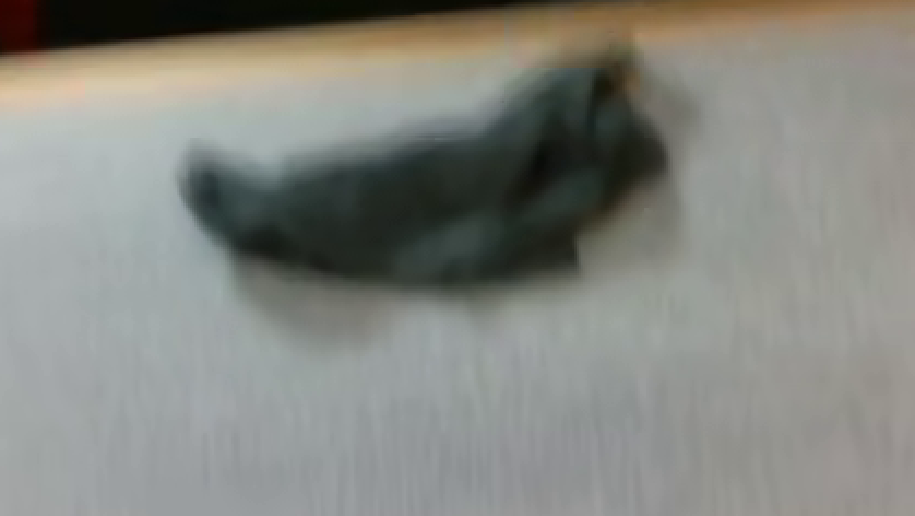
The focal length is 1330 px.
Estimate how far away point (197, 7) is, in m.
1.214
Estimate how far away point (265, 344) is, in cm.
60.6
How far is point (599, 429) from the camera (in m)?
0.520
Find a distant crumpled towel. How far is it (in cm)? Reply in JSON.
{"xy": [437, 195], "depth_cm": 65.3}
